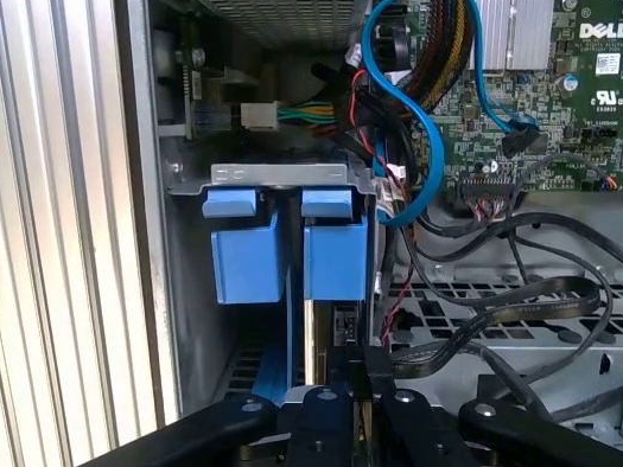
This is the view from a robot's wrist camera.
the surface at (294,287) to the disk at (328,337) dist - 3.2 cm
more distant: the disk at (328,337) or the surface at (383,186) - The surface at (383,186)
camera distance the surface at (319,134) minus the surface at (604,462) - 14.2 cm
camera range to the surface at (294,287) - 19.7 cm
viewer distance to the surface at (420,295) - 28.0 cm
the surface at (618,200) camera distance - 29.3 cm
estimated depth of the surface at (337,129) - 22.1 cm
